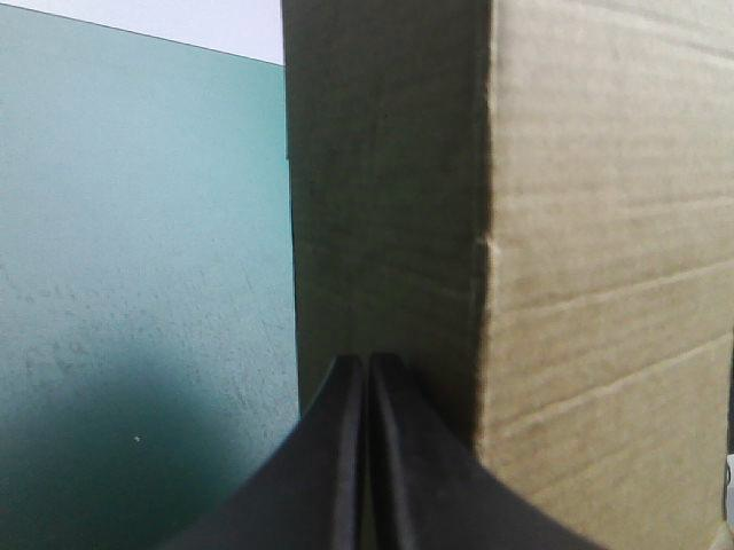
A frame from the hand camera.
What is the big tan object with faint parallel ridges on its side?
A cardboard box
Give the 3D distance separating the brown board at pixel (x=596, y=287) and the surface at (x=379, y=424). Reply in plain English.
They're about 5.2 centimetres apart.
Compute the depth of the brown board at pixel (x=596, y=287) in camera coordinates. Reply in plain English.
I'd say 11.3 centimetres.
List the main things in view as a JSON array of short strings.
["cardboard box", "teal surface", "dark gripper fingers"]
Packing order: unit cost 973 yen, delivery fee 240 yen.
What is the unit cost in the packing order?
973 yen
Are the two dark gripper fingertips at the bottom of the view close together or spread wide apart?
Close together
